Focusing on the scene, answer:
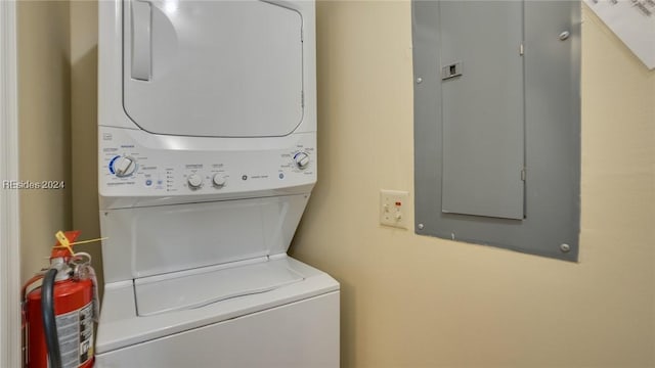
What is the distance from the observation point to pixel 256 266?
1.38 meters

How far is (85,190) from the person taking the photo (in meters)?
1.45

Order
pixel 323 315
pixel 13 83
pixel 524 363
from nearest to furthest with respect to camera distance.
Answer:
pixel 13 83, pixel 524 363, pixel 323 315

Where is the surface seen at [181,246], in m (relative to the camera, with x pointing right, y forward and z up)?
(-0.58, 1.22, -0.25)

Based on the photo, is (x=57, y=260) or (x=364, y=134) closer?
(x=57, y=260)

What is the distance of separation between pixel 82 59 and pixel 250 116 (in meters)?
0.96

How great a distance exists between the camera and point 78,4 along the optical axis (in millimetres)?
1433

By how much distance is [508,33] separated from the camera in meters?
0.87

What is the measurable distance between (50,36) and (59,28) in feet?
0.70

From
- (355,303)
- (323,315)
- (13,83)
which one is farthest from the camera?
(355,303)

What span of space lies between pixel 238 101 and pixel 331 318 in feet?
2.92

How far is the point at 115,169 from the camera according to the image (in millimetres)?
925

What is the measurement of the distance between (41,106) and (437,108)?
1309mm

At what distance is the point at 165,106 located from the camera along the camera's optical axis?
3.25ft

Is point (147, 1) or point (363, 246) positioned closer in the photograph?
point (147, 1)

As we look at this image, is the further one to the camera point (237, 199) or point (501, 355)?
point (237, 199)

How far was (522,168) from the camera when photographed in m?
0.86

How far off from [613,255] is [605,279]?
0.21 feet

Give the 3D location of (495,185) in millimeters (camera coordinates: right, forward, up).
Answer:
(503, 917, -5)

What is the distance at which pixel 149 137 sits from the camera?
98 cm

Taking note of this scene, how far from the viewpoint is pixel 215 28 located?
1074mm

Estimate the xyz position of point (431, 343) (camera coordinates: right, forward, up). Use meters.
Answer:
(0.38, 1.11, -0.58)

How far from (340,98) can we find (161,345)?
1.14 metres
